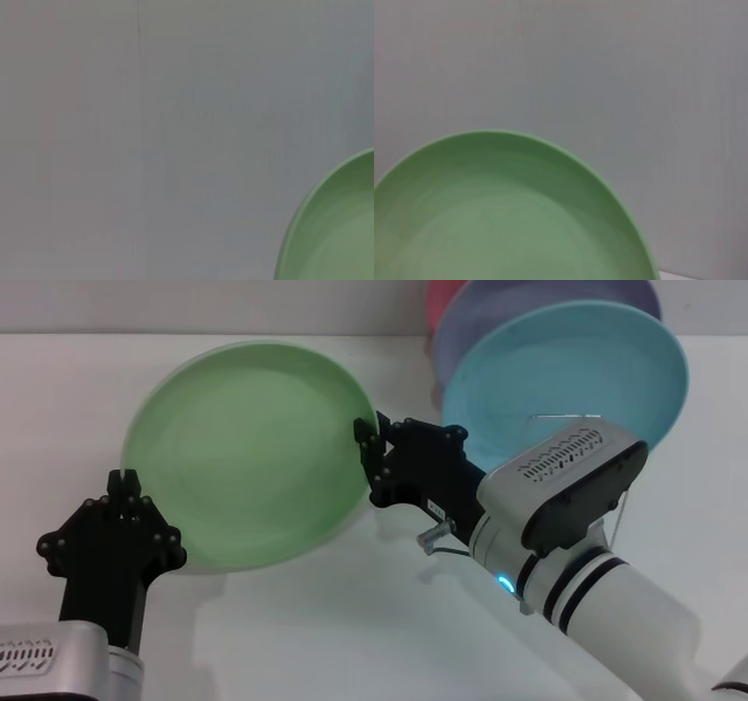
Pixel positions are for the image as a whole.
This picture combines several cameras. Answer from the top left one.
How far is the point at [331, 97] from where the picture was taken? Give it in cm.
The depth is 47.4 centimetres.
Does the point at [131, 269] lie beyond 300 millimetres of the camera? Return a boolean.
True
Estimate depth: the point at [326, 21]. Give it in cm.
About 46.9 centimetres from the camera.
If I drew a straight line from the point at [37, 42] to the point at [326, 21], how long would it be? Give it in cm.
About 38.3 centimetres, straight-line.
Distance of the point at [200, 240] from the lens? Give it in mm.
Roughly 491 millimetres.
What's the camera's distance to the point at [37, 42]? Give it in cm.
I'd say 48.1 centimetres.
